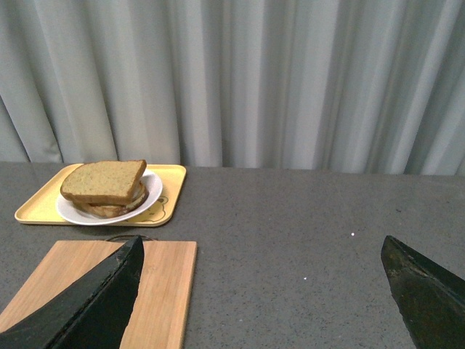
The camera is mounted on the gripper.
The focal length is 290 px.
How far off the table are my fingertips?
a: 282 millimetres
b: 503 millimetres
a
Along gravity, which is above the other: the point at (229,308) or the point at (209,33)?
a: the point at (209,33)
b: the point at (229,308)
a
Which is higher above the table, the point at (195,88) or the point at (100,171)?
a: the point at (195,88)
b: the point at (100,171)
a
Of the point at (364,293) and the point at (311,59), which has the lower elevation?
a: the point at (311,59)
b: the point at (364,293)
b
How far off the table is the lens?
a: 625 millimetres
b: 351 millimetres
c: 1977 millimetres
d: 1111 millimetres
b
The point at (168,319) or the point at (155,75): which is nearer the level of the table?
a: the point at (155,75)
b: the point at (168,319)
b
